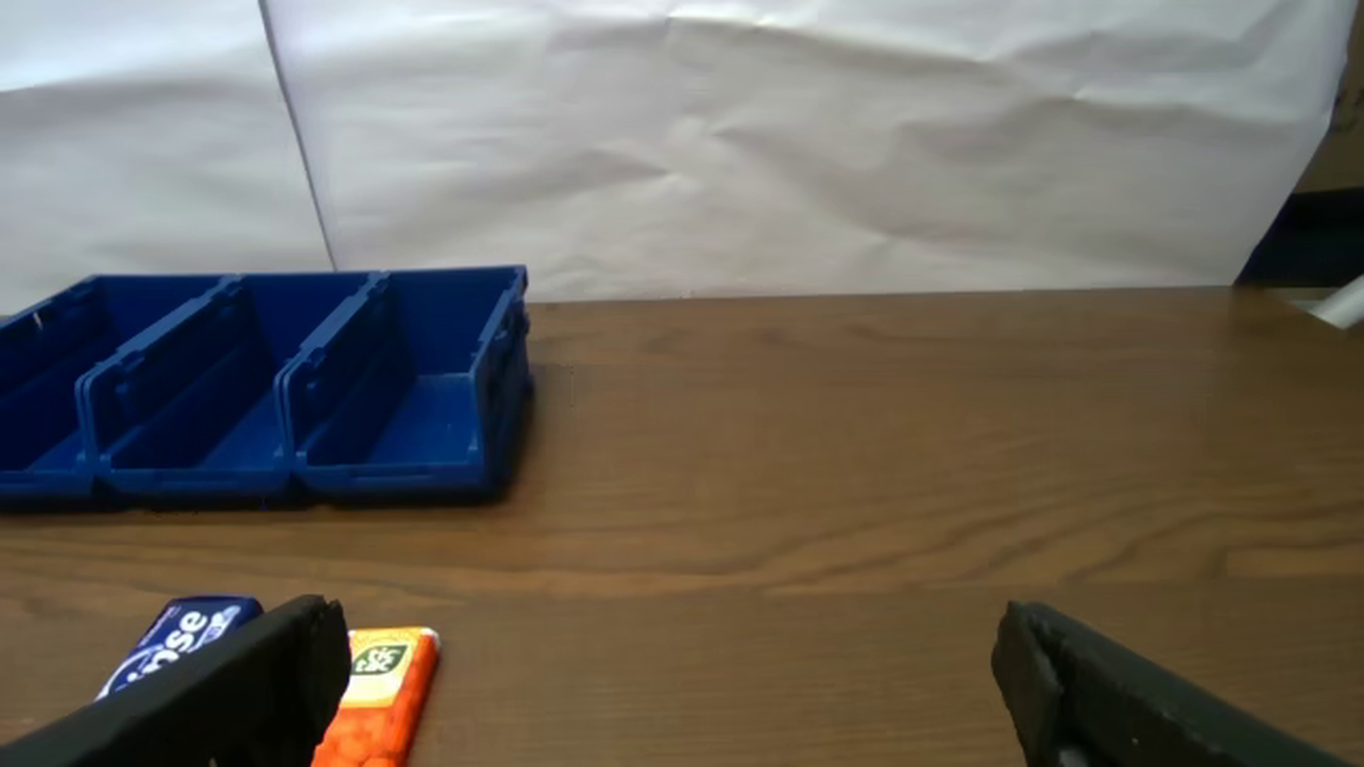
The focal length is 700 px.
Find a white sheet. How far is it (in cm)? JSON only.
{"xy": [685, 148], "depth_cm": 54.3}
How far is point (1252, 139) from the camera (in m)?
0.555
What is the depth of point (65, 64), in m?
0.508
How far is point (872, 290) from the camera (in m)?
0.607
